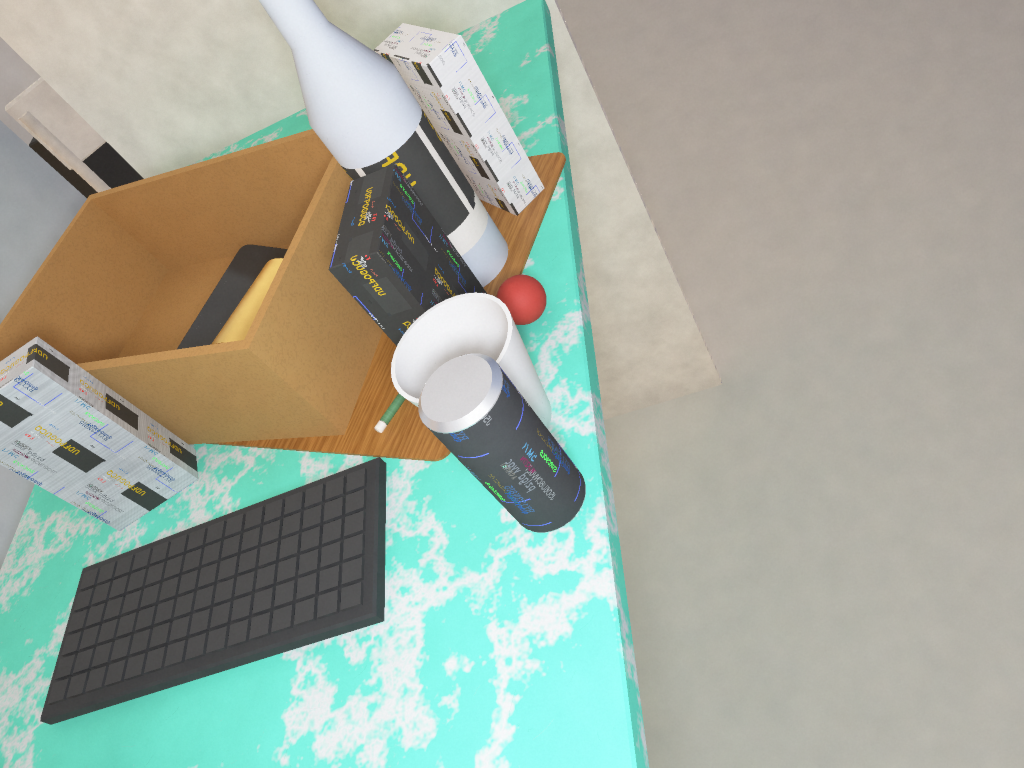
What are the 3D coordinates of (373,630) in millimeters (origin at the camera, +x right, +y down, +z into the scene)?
(-93, 166, 545)

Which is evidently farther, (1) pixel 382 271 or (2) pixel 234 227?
(2) pixel 234 227

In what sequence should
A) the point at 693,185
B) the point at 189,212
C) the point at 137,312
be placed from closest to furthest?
the point at 189,212
the point at 137,312
the point at 693,185

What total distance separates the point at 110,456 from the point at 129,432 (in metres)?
0.030

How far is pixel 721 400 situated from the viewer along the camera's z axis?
1547 mm

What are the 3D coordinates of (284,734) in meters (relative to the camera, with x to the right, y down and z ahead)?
(-0.149, 0.229, 0.529)

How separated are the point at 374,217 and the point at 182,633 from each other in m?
0.337

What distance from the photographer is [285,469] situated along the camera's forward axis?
679 mm

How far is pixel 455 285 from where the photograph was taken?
632mm

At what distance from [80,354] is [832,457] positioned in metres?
1.145

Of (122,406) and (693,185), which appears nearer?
(122,406)

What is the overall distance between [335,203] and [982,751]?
3.484 feet

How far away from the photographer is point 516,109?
84.6 centimetres

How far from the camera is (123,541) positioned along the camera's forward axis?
0.719 metres

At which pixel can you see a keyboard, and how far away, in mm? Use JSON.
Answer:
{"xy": [226, 593], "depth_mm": 602}

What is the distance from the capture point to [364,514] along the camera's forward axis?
588 millimetres

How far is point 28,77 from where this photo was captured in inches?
131.42

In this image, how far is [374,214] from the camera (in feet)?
1.830

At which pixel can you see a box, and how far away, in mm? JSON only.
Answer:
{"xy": [464, 114], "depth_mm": 657}
